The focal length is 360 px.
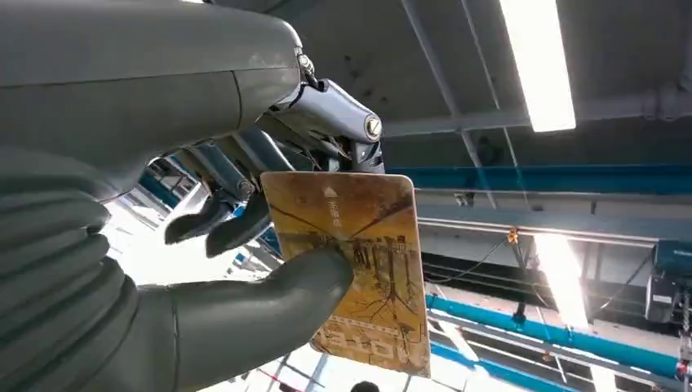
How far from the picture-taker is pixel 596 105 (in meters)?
1.657

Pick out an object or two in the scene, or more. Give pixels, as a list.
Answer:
- card [358, 269]

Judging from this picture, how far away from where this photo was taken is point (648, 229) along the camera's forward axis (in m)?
1.830

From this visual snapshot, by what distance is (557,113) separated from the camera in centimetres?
148.0

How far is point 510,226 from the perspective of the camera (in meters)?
2.211
